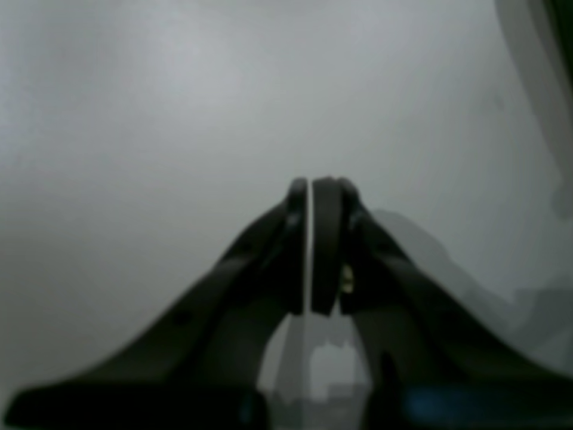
The distance between the lens and pixel x=202, y=176 is 14 cm.
Between pixel x=428, y=196 and pixel x=178, y=143, the distance is 11 cm.
Of pixel x=92, y=131 and pixel x=424, y=304, the one with the larger depth is pixel x=92, y=131.
Along the camera's viewing axis, pixel x=178, y=143 is 14 cm out.
In camera coordinates, pixel x=428, y=196 has a depth of 14 cm.
The z-distance from the camera to pixel x=473, y=123 is 14 cm.
From the viewpoint of this photo, pixel x=3, y=20 is 14 cm away.
